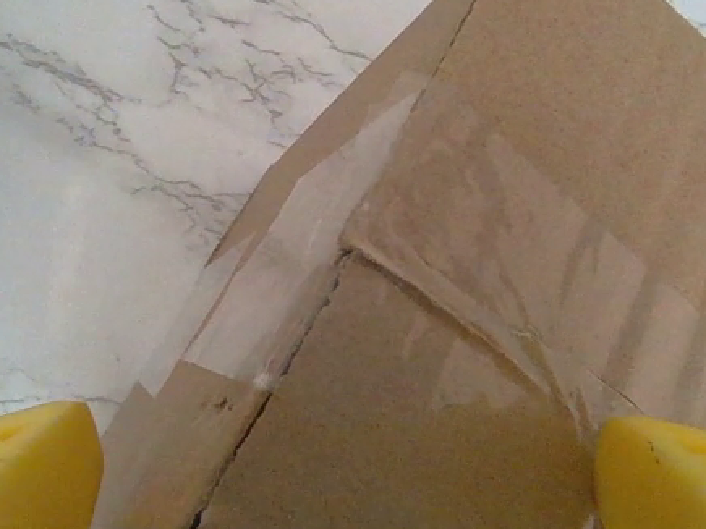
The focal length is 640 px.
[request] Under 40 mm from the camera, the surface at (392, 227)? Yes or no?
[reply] no
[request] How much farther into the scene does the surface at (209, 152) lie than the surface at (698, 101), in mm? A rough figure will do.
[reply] 136 mm
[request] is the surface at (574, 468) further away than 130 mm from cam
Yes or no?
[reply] no
